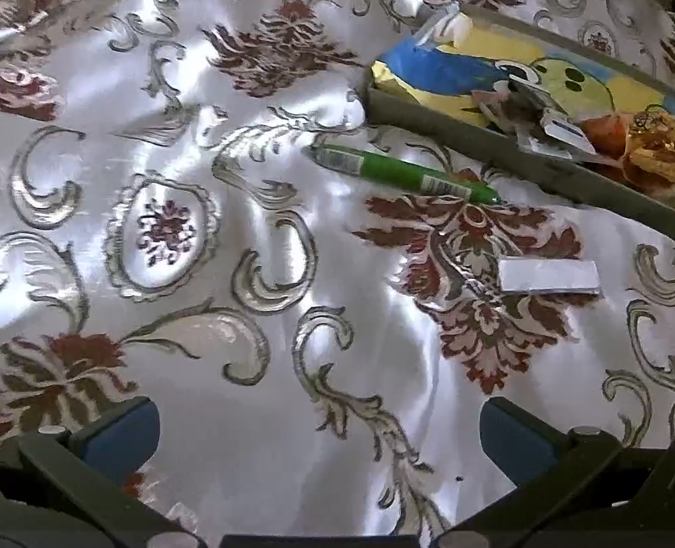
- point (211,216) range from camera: 27.1 cm
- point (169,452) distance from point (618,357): 24.8 cm
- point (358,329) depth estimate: 24.9 cm
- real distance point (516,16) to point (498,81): 15.5 cm
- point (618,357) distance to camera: 26.0 cm
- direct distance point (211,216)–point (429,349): 13.9 cm
